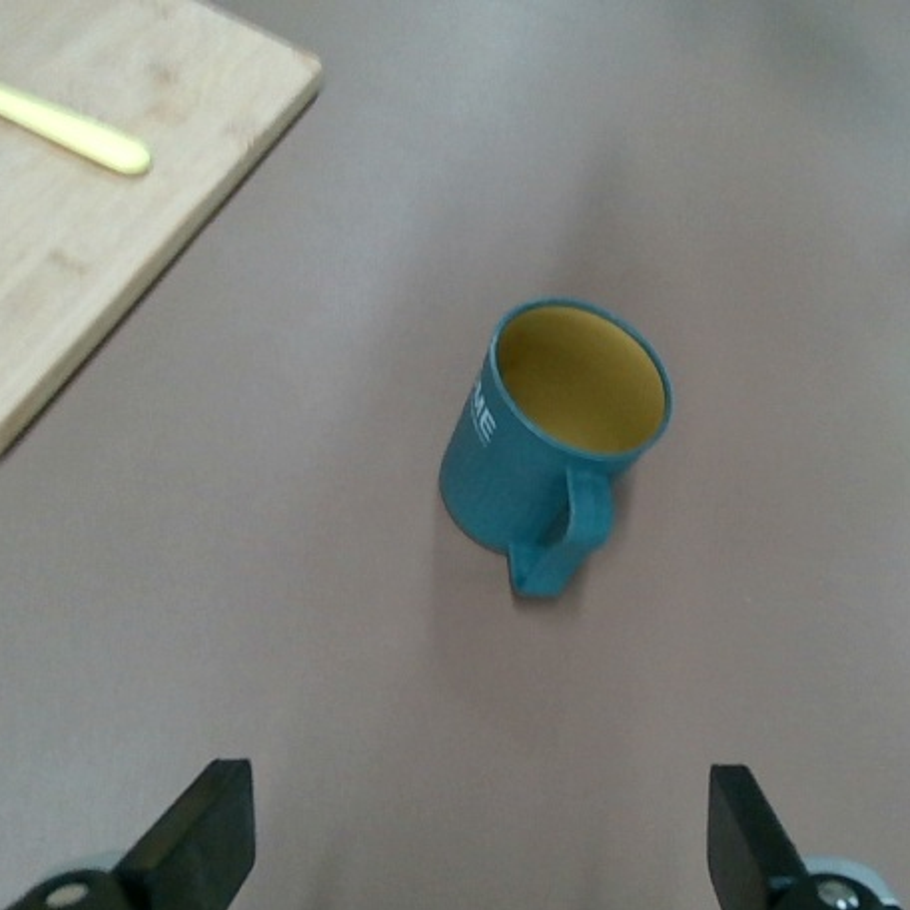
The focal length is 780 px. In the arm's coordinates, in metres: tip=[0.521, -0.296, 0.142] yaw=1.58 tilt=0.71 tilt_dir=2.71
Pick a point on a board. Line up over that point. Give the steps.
Board: at (48, 240)
Going straight down, the gripper lands at: (372, 853)
Offset right in the picture ≈ -0.174 m
Offset up in the picture ≈ 0.252 m
Picture right, in the arm's axes = (cos(yaw), sin(yaw)) = (cos(1.58), sin(1.58)) = (-0.009, 1.000)
Picture up, in the arm's axes = (-sin(yaw), cos(yaw)) = (-1.000, -0.009)
Move = offset right × picture right + offset up × picture up = -0.174 × (-0.009, 1.000) + 0.252 × (-1.000, -0.009) = (-0.250, -0.176) m
Target = tip + move = (0.521, -0.296) + (-0.250, -0.176) = (0.271, -0.472) m
Length of the move = √((-0.250)² + (-0.176)²) = 0.306 m
Lined up already (within 0.02 m)? 0.306 ≥ 0.02, so no
